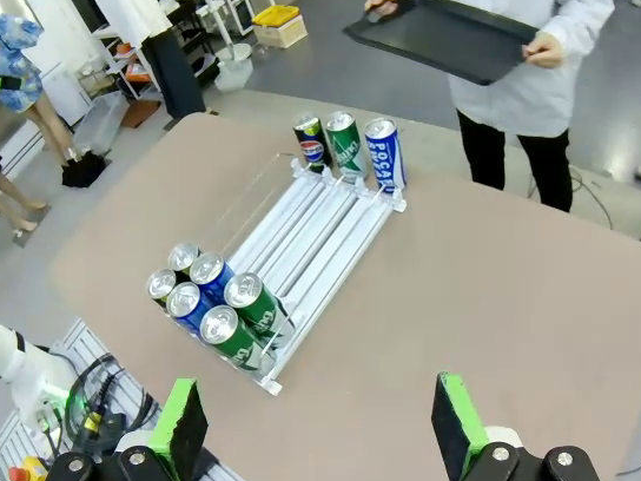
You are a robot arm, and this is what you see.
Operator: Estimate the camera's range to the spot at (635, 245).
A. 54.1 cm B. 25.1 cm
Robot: A.
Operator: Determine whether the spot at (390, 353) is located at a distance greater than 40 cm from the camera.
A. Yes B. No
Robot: A.
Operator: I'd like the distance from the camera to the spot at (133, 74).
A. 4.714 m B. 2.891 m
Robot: B.
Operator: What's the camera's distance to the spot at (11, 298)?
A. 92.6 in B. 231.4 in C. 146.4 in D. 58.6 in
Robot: A.
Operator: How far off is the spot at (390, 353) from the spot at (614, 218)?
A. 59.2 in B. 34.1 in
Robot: A.
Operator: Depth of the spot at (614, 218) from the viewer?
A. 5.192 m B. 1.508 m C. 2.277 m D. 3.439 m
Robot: B.
